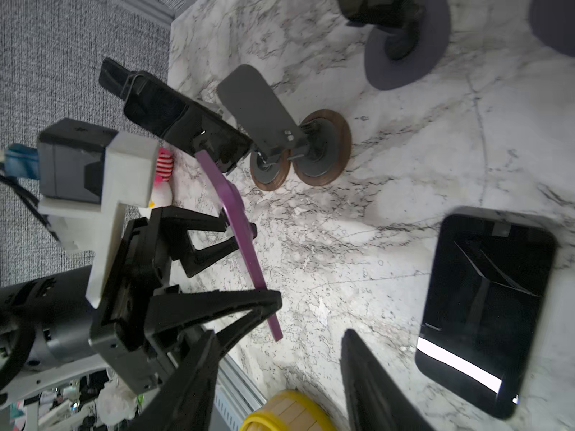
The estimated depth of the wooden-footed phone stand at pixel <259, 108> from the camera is 24.1cm.
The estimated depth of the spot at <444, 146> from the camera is 22.7cm.
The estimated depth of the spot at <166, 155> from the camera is 63.1cm.
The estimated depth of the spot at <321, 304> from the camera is 32.6cm.
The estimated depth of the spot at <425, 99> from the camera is 23.6cm.
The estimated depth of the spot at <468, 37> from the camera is 21.3cm.
